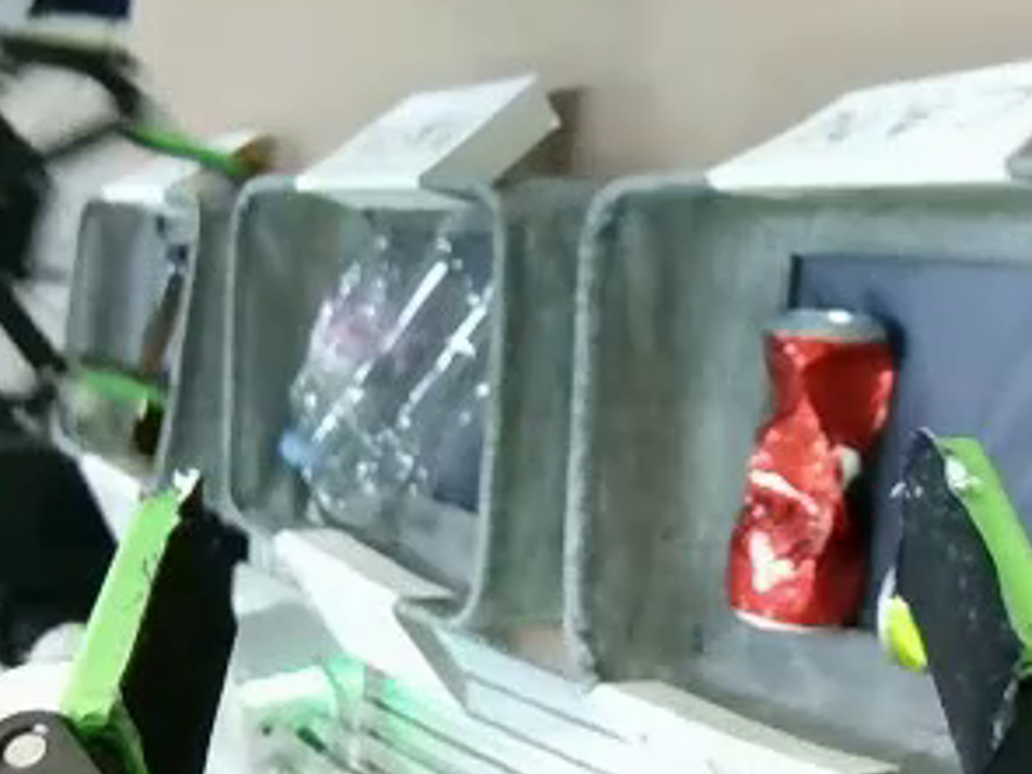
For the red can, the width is 5.1 centimetres.
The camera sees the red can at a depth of 49.9 centimetres.
